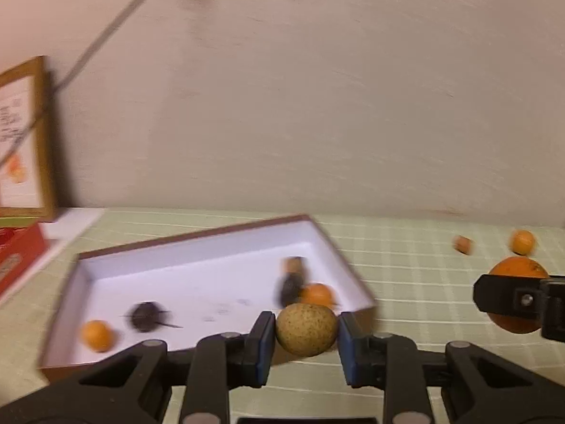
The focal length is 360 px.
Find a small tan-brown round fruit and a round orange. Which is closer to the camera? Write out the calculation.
Small tan-brown round fruit: at (307, 329), depth ≈ 13.2 cm
Round orange: at (514, 266), depth ≈ 16.4 cm
Comparison: 13.2 < 16.4
Answer: small tan-brown round fruit
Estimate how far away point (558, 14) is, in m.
0.38
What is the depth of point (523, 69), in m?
0.44
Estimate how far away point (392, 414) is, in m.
0.06
